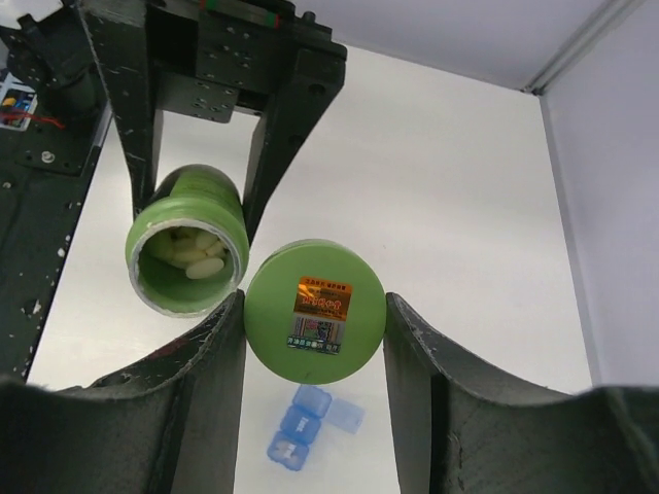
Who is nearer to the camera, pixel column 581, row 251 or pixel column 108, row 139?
Pixel column 108, row 139
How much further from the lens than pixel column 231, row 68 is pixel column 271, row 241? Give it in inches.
13.2 inches
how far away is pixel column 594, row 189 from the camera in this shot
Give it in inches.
26.0 inches
